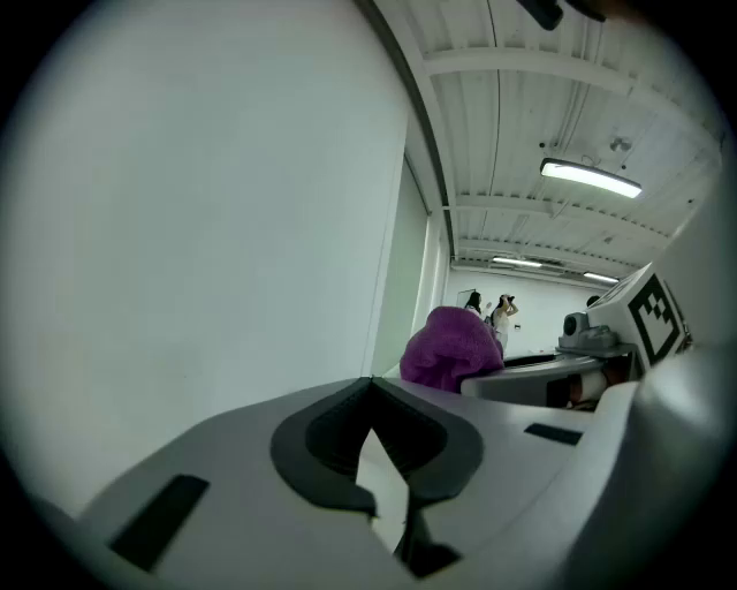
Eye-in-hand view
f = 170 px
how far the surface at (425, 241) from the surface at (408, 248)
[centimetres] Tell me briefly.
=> A string stretched from the surface at (425, 241) to the surface at (408, 248) would measure 87.0 cm.
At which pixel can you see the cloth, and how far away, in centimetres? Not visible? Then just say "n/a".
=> (453, 347), 10.9 cm
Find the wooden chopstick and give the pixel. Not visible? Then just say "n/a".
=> n/a
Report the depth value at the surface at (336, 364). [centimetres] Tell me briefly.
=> The surface at (336, 364) has a depth from the camera of 63.1 cm.
